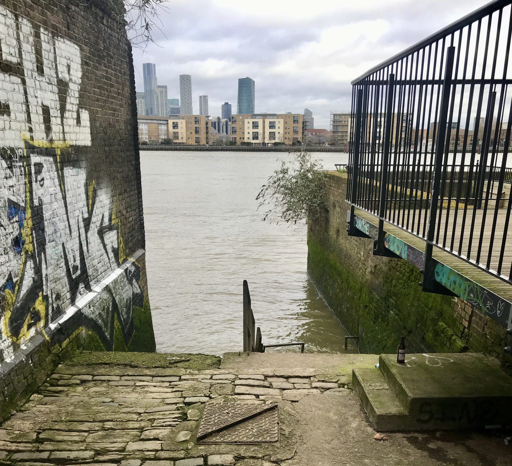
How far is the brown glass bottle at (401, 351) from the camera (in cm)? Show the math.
Edges: (402, 336), (400, 363)
Real size ≈ 28.9 cm
Apparent size = √((402 - 400)² + (363 - 336)²) = 27 px
Focal length ≈ 400 px
Depth = focal length · real size / apparent size = 400 · 28.9 / 27 = 428.1 cm
